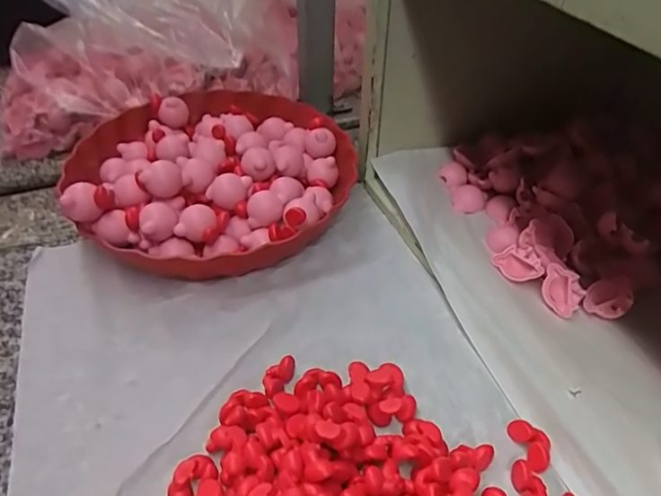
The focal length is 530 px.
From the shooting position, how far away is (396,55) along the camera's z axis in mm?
434

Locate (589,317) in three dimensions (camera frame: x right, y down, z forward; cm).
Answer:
(18.6, 5.0, 37.7)

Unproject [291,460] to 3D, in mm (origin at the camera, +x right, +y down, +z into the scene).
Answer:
(-21, 115, 285)

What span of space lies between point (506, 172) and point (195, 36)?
30.1 centimetres

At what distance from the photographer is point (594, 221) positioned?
414mm

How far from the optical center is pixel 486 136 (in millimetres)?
509

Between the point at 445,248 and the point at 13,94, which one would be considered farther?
the point at 13,94

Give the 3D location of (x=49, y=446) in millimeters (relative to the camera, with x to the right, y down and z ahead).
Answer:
(-171, 121, 321)

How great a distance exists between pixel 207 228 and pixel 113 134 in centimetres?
18.2

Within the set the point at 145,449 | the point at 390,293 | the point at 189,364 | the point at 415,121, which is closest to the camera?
the point at 145,449

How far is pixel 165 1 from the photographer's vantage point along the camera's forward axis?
45.9 centimetres

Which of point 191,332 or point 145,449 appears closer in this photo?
point 145,449

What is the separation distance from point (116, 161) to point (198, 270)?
163 mm

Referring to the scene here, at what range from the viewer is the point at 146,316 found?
39.1 cm

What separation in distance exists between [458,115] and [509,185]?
8.7 cm

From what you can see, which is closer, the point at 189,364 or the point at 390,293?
the point at 189,364

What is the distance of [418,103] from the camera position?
476 millimetres

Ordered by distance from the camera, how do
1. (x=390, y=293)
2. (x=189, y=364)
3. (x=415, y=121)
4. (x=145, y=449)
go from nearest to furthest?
(x=145, y=449)
(x=189, y=364)
(x=390, y=293)
(x=415, y=121)

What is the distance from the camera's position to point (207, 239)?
406mm

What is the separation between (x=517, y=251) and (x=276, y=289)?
18.8 centimetres

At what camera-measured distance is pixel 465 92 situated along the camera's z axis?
0.49m

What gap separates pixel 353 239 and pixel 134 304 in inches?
7.32

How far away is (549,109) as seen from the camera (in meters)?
0.51
